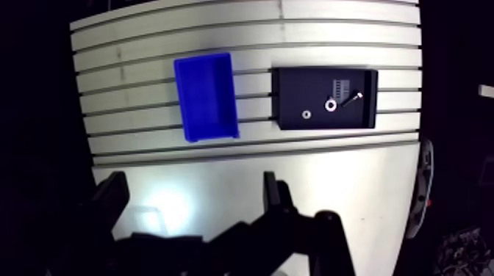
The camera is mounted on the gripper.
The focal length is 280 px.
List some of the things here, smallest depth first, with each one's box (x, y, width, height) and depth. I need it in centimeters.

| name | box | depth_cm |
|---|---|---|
| blue plastic bin | [174, 53, 65, 89] | 55.7 |
| black tray | [272, 67, 106, 63] | 56.0 |

